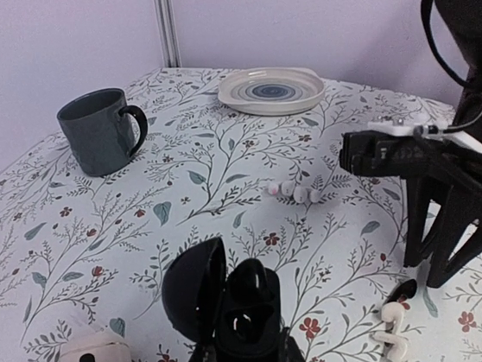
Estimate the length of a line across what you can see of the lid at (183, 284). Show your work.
Physical span ≈ 2.0 cm
Edge pixels: (163, 280), (221, 293)
Apparent span = √((221 − 163)² + (293 − 280)²) = 59 px
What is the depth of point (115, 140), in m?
0.32
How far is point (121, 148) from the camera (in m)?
0.34
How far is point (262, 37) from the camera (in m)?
0.60
